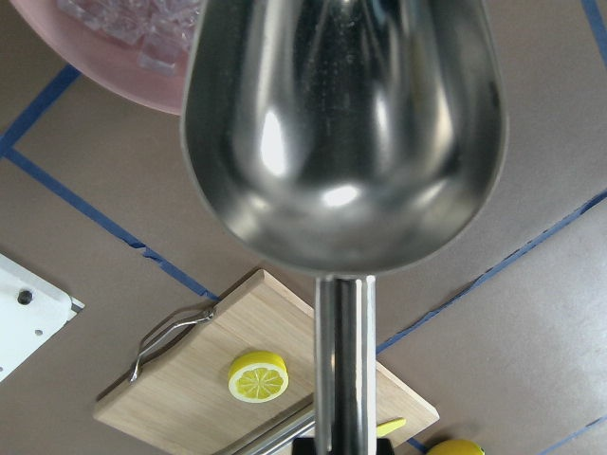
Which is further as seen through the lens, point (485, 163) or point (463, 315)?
point (463, 315)

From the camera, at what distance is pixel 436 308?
0.473 meters

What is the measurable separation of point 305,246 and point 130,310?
331mm

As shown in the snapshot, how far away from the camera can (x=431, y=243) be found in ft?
0.423

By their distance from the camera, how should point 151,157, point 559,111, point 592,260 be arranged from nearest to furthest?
point 151,157
point 559,111
point 592,260

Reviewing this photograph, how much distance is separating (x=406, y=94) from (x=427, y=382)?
1.585 ft

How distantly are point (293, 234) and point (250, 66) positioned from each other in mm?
51

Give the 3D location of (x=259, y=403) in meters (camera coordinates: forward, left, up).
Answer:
(0.476, 0.049, -0.192)

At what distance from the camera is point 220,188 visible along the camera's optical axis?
0.431 feet

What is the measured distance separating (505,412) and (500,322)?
0.598 ft

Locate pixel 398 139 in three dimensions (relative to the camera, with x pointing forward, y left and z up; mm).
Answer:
(126, -27, 25)

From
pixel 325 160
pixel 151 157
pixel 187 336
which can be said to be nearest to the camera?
pixel 325 160

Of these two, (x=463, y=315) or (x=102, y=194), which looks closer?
(x=102, y=194)

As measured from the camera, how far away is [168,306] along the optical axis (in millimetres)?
409

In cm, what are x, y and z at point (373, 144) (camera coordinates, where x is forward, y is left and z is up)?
(12.5, -2.0, 2.3)

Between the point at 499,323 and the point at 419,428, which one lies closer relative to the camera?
the point at 499,323

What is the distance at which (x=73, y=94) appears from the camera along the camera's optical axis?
0.303 metres

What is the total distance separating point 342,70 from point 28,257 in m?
0.340

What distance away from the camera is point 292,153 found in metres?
0.126

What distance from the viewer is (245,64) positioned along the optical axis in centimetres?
12.9

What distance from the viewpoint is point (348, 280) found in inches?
4.31

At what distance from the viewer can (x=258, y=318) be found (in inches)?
16.29

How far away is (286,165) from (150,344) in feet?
1.144
